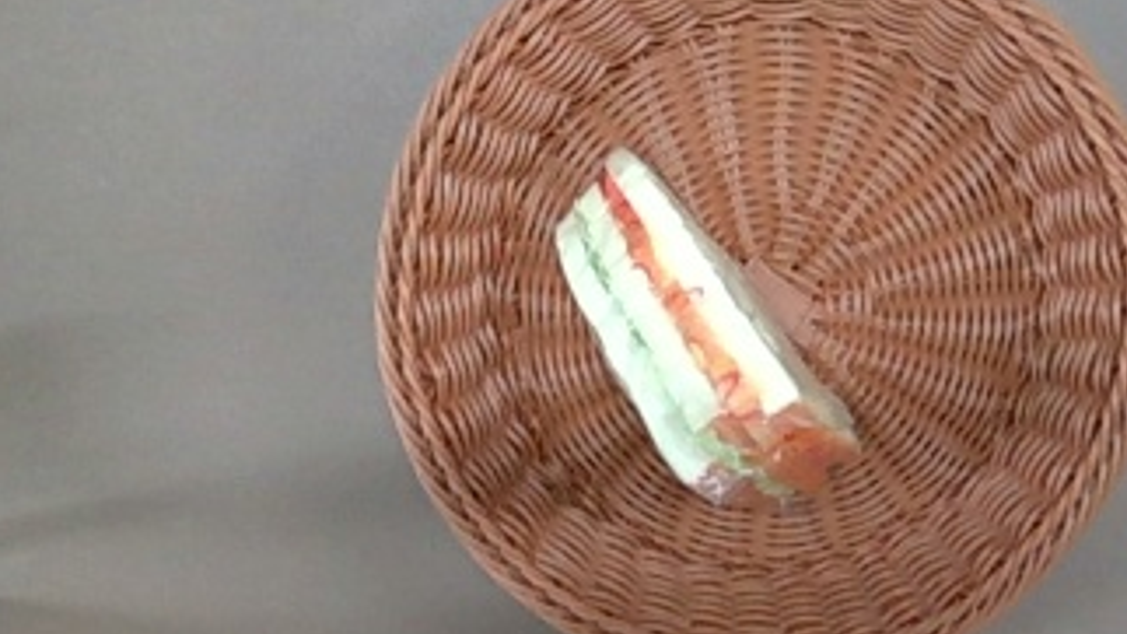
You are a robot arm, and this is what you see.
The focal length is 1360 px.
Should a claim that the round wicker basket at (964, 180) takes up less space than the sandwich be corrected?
yes
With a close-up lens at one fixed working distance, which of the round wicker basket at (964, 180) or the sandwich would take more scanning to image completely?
the round wicker basket
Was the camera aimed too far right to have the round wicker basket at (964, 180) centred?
no
